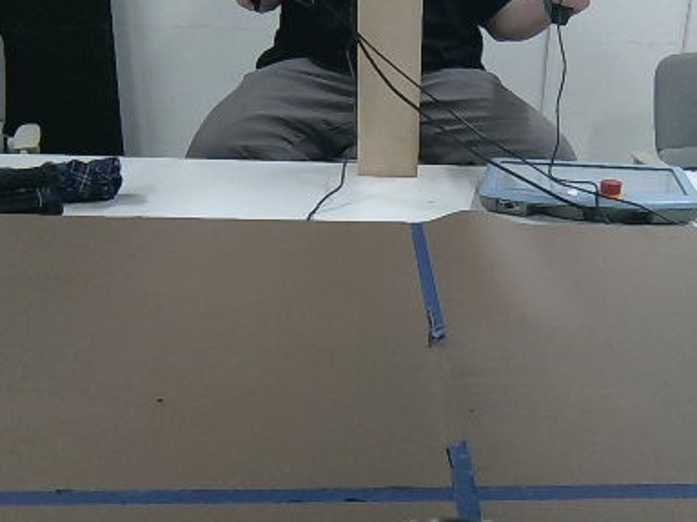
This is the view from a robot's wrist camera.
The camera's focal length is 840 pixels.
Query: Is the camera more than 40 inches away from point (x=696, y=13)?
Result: Yes.
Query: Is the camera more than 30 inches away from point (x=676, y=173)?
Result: Yes.
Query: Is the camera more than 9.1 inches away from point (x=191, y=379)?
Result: Yes.
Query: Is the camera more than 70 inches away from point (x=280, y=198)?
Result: No.
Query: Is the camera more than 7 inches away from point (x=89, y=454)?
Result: Yes.
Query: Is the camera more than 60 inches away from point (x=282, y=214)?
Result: No.
